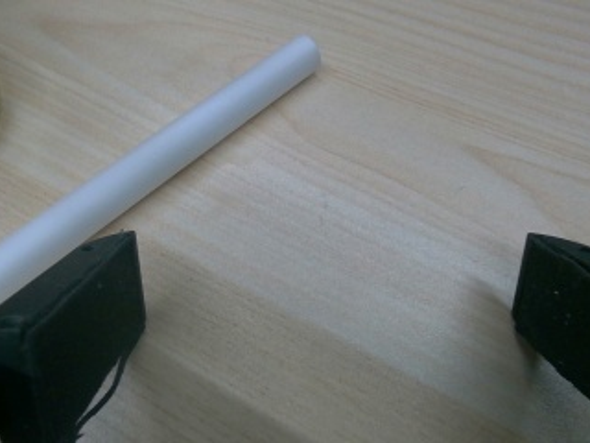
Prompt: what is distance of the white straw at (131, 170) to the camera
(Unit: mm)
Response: About 110 millimeters from the camera.

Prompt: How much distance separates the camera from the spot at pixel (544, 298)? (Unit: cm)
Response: Roughly 7.6 centimeters from the viewpoint.

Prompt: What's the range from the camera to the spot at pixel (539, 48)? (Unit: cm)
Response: It's about 14.2 centimeters away.

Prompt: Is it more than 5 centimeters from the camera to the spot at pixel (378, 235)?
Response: Yes

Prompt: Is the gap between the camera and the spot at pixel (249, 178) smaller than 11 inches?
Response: Yes

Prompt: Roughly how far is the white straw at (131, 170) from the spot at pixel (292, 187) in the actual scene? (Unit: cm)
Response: Somewhere around 4.4 centimeters.

